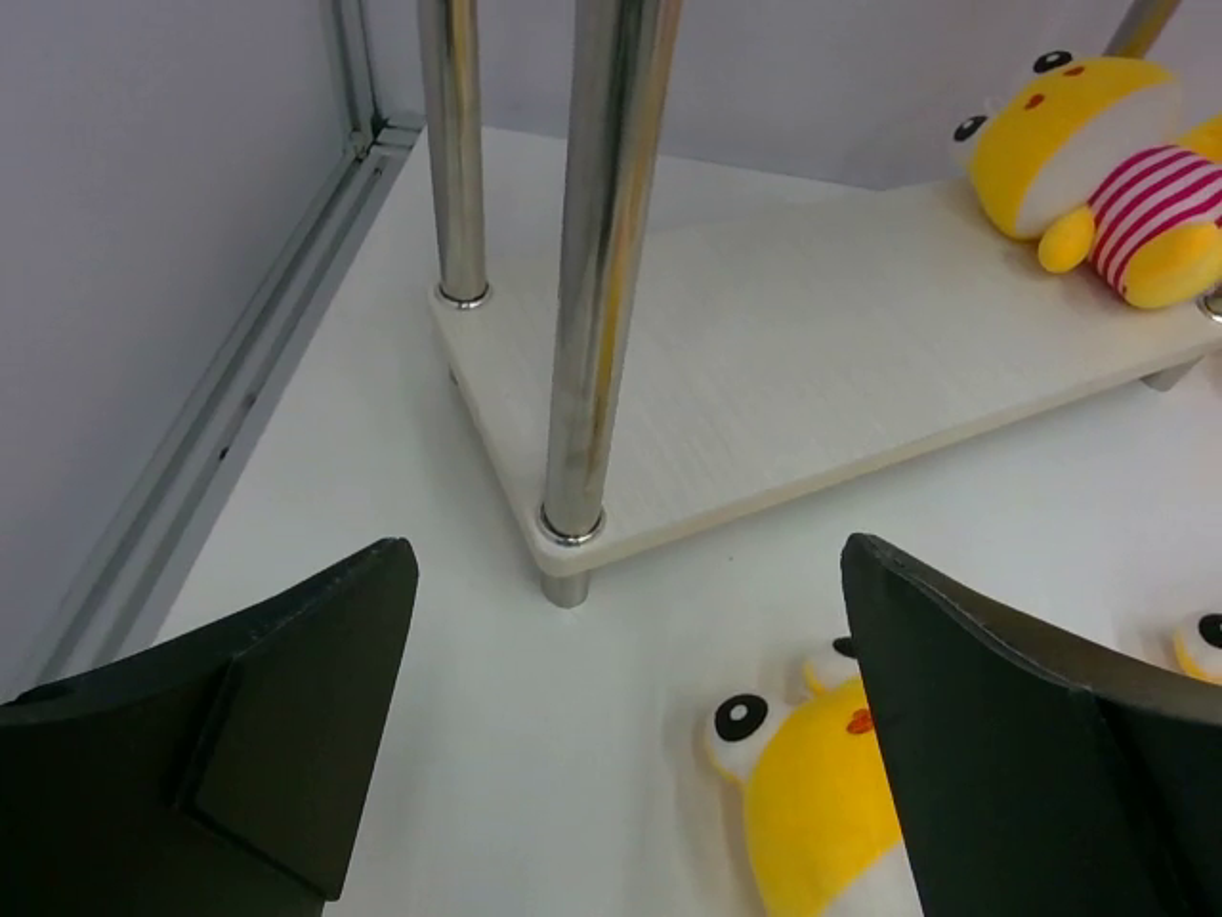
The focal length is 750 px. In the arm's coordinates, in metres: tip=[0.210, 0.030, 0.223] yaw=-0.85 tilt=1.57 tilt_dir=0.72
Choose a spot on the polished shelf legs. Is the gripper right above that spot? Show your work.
Polished shelf legs: at (602, 268)
Spot straight below the gripper: (573, 830)
Error right in the image ≈ -0.007 m, ignoring height (the point only appears right of the landing spot because of the viewpoint)
Error up in the image ≈ 0.097 m
Image right, in the arm's axes = (cos(yaw), sin(yaw)) = (cos(-0.85), sin(-0.85)) = (0.660, -0.751)
Image up, in the arm's axes = (-sin(yaw), cos(yaw)) = (0.751, 0.660)
Move = error right · image right + error up · image up = -0.007 · (0.660, -0.751) + 0.097 · (0.751, 0.660) = (0.068, 0.069) m
Goal = tip + move = (0.210, 0.030) + (0.068, 0.069) = (0.278, 0.099) m
Length of the move = √(0.068² + 0.069²) = 0.097 m
Lined up (within 0.02 m)? 0.097 ≥ 0.02, so no
